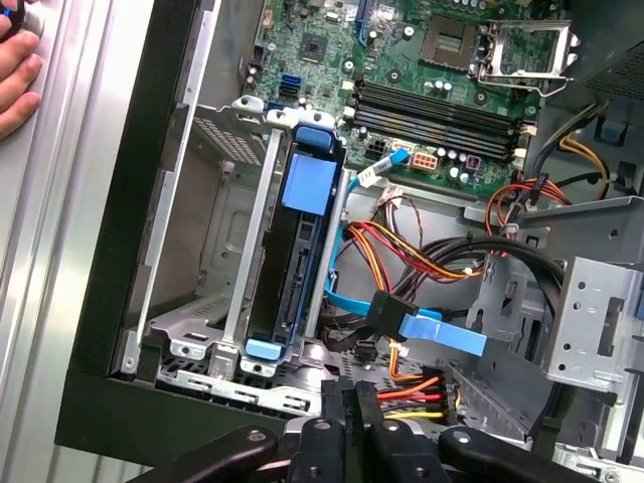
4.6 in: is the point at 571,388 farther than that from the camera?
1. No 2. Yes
2.
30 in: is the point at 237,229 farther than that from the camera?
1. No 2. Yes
1.
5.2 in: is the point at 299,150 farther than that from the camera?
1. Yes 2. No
1.
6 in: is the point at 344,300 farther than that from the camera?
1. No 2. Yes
2.
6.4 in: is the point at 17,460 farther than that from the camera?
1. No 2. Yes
2.
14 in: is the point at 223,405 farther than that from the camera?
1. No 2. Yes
1.
